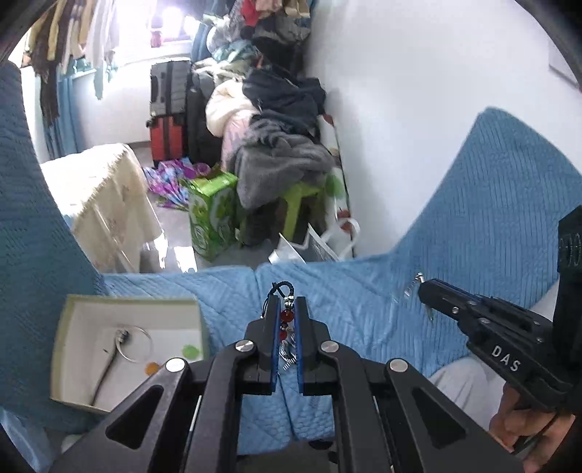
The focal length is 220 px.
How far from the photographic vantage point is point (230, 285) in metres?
0.436

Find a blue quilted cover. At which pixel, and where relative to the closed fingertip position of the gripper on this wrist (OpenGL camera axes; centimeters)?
(455, 237), offset (36.9, 5.1, -25.8)

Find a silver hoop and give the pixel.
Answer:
(133, 344)

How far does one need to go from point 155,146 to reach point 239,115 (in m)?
0.834

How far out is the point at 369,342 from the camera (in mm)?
396

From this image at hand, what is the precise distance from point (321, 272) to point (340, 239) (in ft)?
1.278

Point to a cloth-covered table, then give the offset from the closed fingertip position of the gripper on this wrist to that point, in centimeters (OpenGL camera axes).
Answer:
(106, 189), offset (-50.1, 18.6, -32.8)

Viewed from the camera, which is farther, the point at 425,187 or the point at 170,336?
the point at 425,187

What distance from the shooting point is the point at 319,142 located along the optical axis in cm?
84.1

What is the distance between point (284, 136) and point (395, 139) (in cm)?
37.5

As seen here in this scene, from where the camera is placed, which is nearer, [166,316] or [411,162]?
[166,316]

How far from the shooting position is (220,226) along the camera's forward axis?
92.2 centimetres

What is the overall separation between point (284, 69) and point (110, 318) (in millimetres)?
1140

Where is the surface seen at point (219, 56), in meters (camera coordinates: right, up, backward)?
(-0.452, 1.259, -1.057)

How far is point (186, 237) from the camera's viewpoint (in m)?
1.069

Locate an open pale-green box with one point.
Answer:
[131, 300]

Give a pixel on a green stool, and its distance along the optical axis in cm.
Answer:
(291, 210), 78.1 cm

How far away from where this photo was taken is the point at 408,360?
37.7cm

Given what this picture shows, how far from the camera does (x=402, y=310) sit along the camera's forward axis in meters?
0.476

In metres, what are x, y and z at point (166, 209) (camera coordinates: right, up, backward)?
(-0.703, 0.203, -1.174)

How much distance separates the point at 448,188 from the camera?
39.4 cm

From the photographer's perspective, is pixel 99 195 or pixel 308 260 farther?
pixel 308 260

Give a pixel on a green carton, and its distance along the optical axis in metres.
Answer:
(213, 215), 0.840 metres
